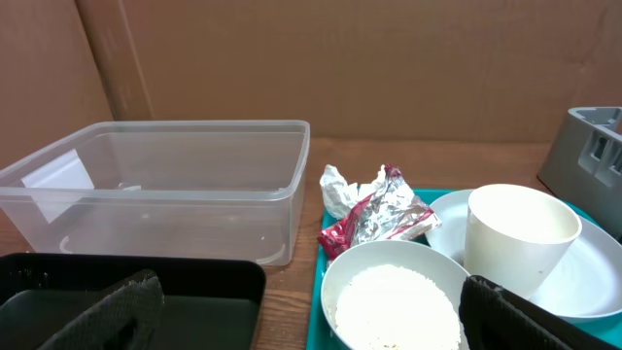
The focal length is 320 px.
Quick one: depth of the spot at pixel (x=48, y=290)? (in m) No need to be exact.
0.31 metres
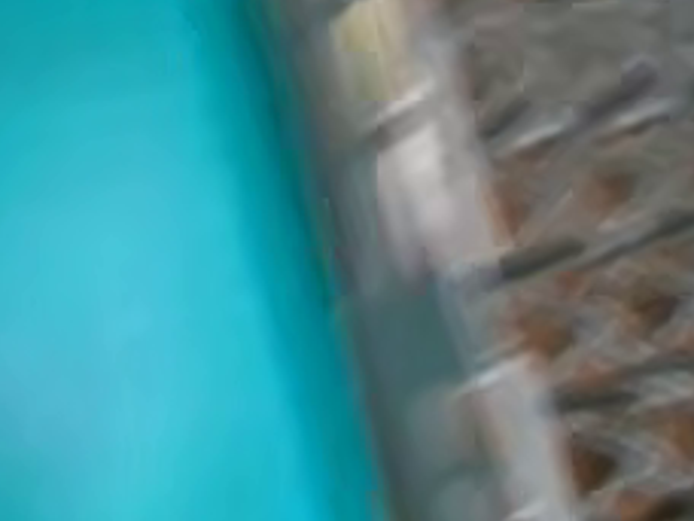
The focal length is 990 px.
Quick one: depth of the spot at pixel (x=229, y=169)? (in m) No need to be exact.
0.39 metres
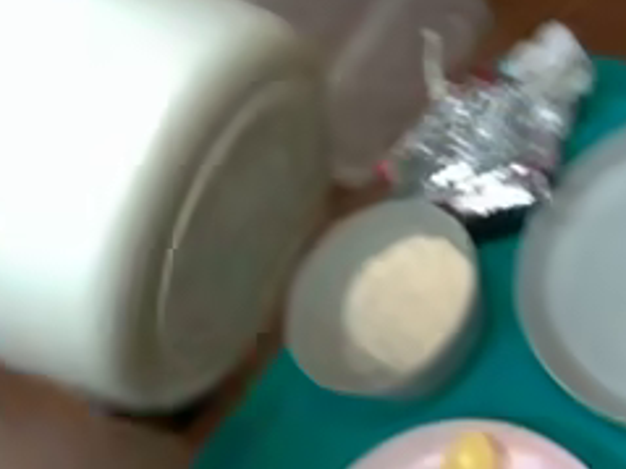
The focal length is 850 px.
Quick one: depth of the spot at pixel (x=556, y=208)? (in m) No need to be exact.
0.48 metres
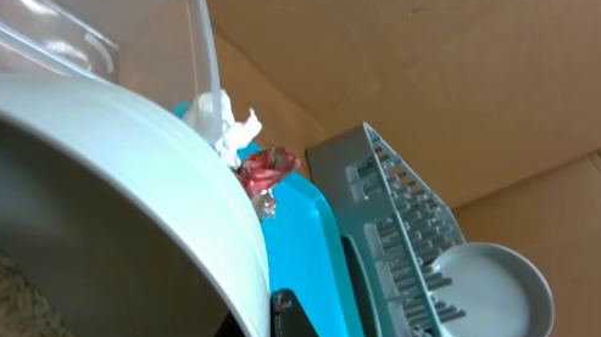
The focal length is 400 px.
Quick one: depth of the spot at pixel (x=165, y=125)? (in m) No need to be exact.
0.09 metres
